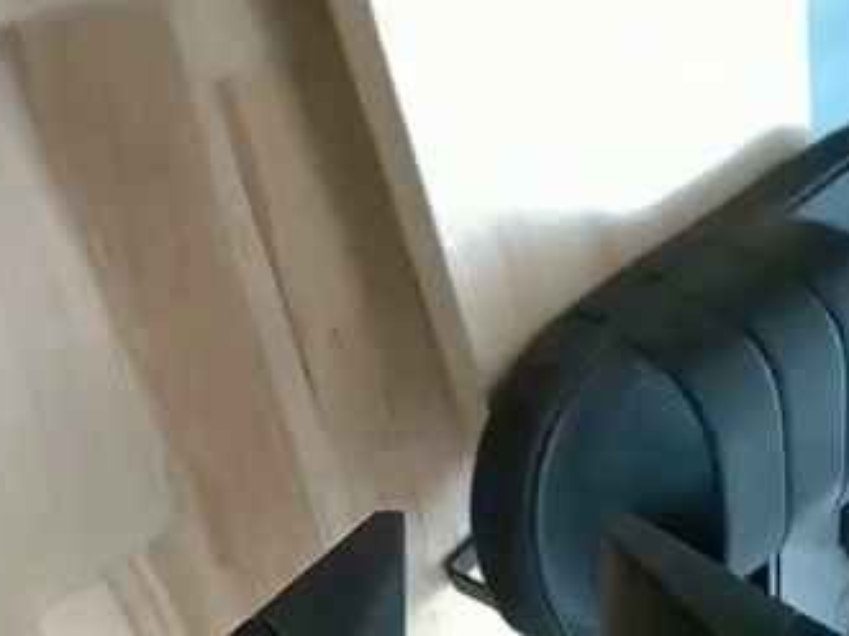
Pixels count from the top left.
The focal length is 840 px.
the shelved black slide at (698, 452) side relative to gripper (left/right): Right
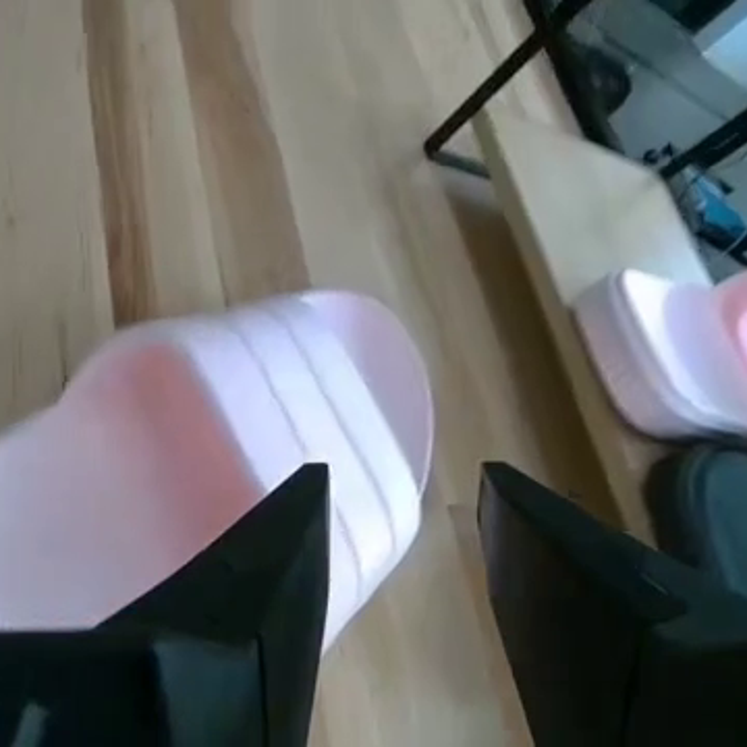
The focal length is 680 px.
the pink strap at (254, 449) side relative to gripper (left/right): Left
